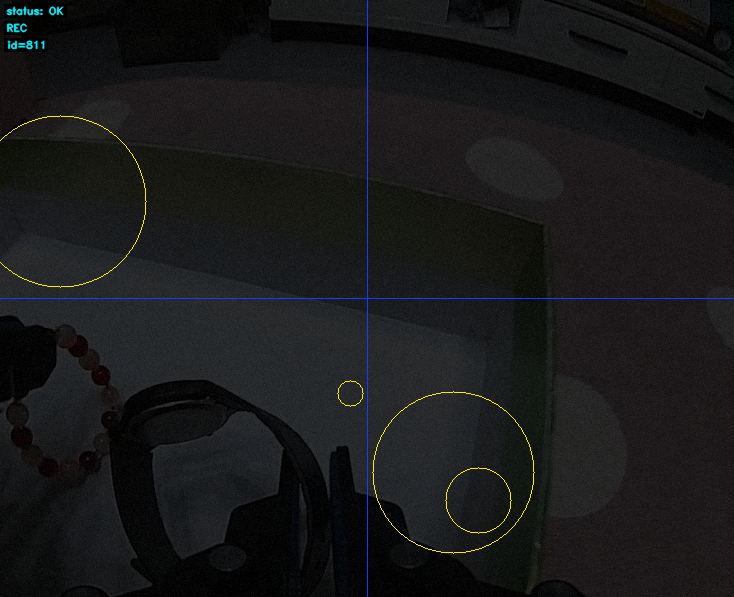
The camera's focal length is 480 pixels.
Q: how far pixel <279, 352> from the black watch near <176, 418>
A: Somewhere around 8.5 centimeters.
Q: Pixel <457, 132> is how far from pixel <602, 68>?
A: The distance is about 153.3 centimeters.
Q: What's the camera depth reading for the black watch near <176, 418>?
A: Depth: 11.9 centimeters.
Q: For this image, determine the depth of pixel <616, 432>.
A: The depth is 19.5 centimeters.
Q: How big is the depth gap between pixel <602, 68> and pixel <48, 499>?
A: Around 130.1 centimeters, I think.
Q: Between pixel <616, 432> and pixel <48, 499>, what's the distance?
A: They're about 24.6 centimeters apart.
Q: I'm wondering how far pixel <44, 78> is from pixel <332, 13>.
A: I'd say 111.6 centimeters.
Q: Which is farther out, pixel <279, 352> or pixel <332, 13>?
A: Pixel <332, 13> is more distant.
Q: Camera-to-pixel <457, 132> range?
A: 34.3 centimeters or so.
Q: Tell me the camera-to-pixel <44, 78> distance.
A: It's about 141.2 centimeters away.
